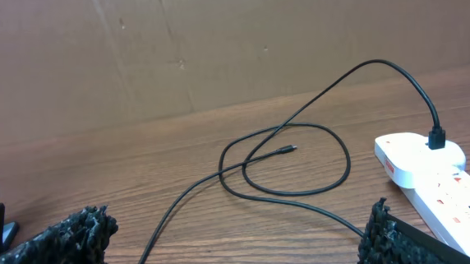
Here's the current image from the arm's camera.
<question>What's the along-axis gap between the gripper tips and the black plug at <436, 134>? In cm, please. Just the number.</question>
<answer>16.9</answer>
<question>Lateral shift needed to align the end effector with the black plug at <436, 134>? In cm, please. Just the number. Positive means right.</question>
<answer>20.0</answer>
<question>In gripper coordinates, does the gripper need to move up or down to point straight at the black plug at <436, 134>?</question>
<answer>down</answer>
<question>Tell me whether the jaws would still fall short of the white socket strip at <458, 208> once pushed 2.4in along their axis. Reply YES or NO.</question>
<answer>YES</answer>
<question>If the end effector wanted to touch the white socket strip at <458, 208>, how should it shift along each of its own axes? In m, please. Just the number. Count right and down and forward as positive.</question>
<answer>(0.204, 0.101, 0.120)</answer>
